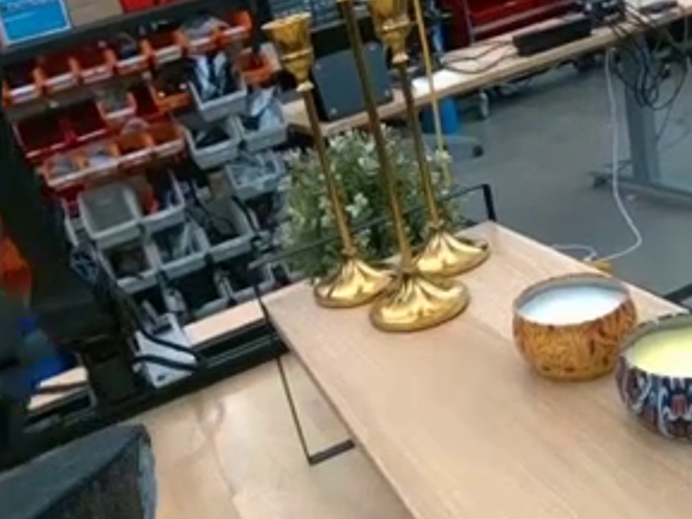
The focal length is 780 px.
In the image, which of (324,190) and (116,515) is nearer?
(116,515)

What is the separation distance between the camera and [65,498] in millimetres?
78

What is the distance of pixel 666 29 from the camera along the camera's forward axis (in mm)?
2872

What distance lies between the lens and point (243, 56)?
244.1cm

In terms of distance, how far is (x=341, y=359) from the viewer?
1.569ft

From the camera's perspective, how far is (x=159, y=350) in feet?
2.775

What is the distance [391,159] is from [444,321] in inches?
9.59

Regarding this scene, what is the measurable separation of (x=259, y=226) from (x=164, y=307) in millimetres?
414

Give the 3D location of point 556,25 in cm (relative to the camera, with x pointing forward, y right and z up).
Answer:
(280.4, 74.8, 82.7)

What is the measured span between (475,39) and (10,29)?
11.335ft

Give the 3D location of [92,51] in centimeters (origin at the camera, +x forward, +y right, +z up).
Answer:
(234.9, -75.1, 61.3)

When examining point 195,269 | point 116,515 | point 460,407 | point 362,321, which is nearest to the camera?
point 116,515

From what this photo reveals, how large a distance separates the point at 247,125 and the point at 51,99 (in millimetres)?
584

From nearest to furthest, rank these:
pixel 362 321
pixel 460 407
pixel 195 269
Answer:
pixel 460 407 → pixel 362 321 → pixel 195 269

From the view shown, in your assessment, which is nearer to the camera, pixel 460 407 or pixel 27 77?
pixel 460 407

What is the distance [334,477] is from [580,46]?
242.1 cm

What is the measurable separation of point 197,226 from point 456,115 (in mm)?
3022

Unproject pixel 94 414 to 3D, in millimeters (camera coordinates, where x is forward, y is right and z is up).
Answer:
(796, -261, -162)

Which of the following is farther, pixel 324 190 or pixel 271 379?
pixel 271 379

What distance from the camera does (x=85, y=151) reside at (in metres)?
2.430

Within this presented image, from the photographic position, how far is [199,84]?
2384mm

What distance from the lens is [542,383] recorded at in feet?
1.288

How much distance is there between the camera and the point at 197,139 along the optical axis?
246.0 cm
